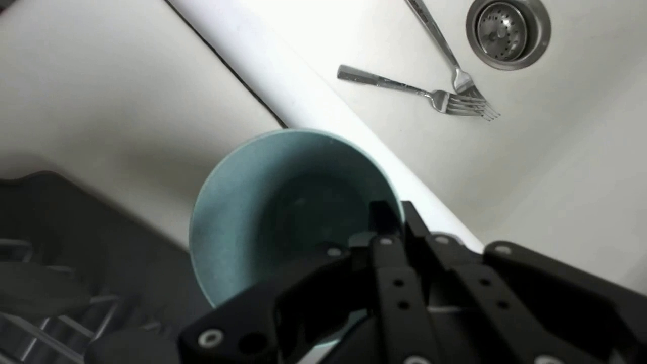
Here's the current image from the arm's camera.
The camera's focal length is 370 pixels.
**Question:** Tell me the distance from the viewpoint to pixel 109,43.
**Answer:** 28.6 centimeters.

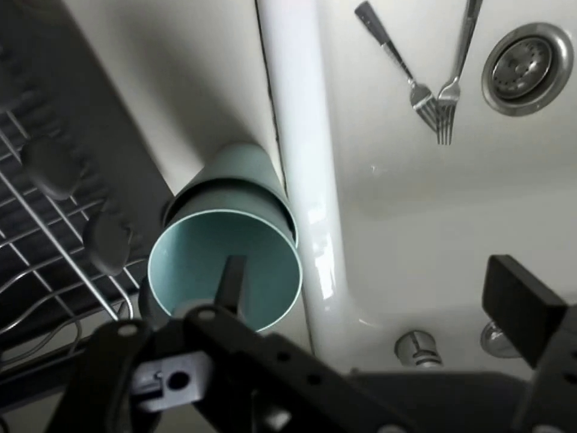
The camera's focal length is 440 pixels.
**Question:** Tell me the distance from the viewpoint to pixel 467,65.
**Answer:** 55.2 centimeters.

